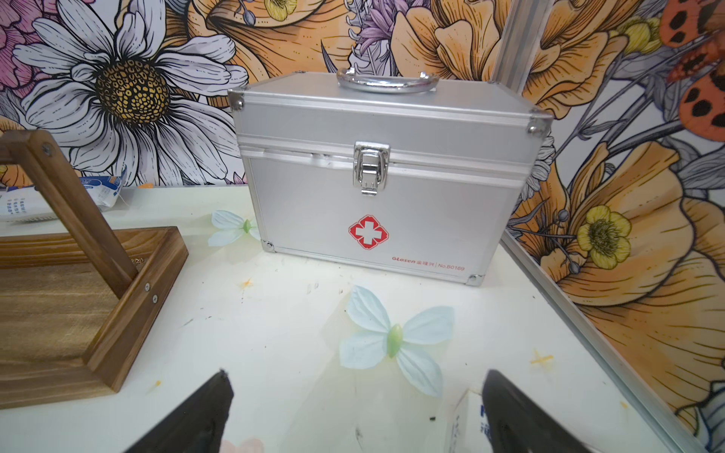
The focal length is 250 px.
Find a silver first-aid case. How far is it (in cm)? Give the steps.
Position in the image: (386, 178)
Edge pixels: (238, 144), (520, 190)
Apparent span = √((520 − 238)² + (190 − 144)²) = 286 px
Actual span ≈ 25.0 cm
Depth = focal length × actual span / apparent span = 250 × 25.0 / 286 = 21.9 cm
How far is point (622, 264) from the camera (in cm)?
26.6
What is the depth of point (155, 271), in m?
0.241
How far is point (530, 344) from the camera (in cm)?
22.8
